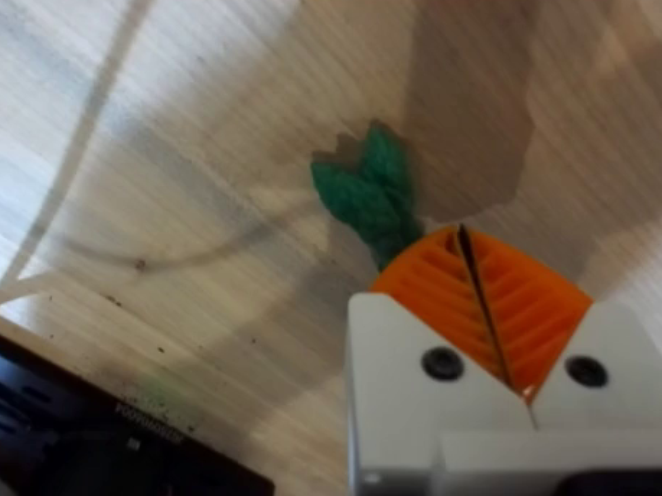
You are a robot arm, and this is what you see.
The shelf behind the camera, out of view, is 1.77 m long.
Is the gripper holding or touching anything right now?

Its fingertips overlap the base of a green, leaf-like object in the view, but it isn't clear whether they are actually touching or holding it.

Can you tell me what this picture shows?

A pale gripper with ribbed orange fingers is seen over a wood-grain surface, next to a green leaf-like object, with part of a black device in the lower left corner.

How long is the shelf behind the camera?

The shelf behind the camera is 1.77 m long.

How far back from the lens is the surface at <315, 118>, in mm? Just the number.

192

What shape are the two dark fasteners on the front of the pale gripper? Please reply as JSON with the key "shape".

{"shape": "round"}

